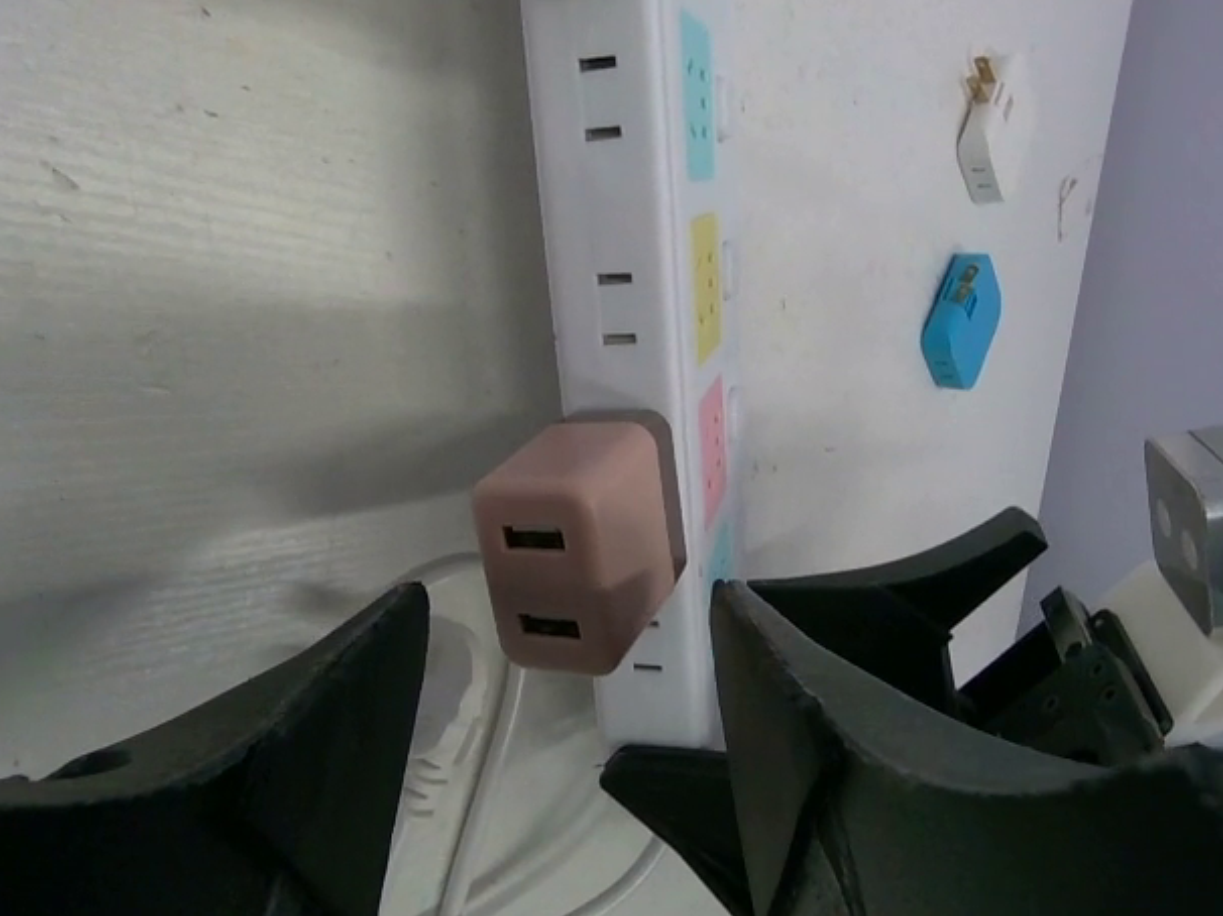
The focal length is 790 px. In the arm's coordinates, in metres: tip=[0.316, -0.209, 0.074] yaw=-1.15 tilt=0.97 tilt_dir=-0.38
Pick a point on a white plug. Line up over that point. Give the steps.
White plug: at (1002, 111)
Where the gripper would land: (571, 592)
Gap right in the image: about 0.354 m
Gap up in the image: about 0.143 m
Image right, in the arm's axes = (cos(yaw), sin(yaw)) = (cos(-1.15), sin(-1.15)) = (0.408, -0.913)
Image up, in the arm's axes = (-sin(yaw), cos(yaw)) = (0.913, 0.408)
Move = gap right * image right + gap up * image up = 0.354 * (0.408, -0.913) + 0.143 * (0.913, 0.408) = (0.275, -0.265) m
Goal = tip + move = (0.316, -0.209) + (0.275, -0.265) = (0.591, -0.474) m
Length of the move = sqrt(0.275^2 + (-0.265)^2) = 0.382 m
Already lined up (within 0.02 m)? 0.382 >= 0.02, so no
